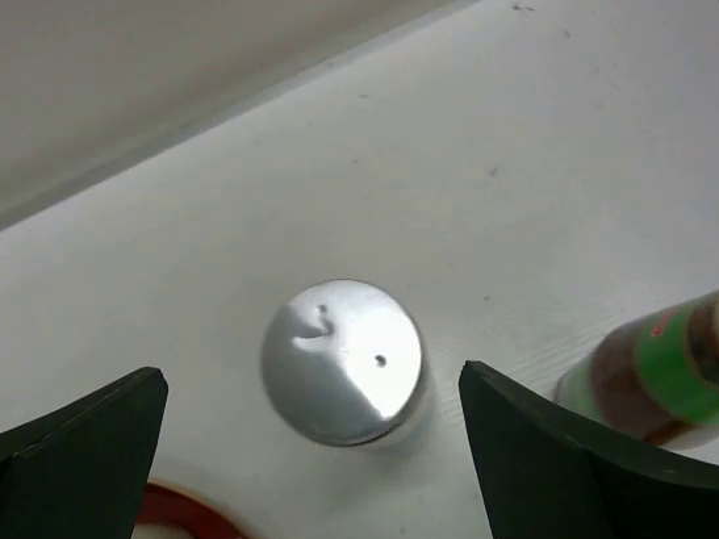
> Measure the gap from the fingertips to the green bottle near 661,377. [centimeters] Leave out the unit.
11.2
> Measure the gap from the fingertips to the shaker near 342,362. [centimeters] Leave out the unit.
2.7
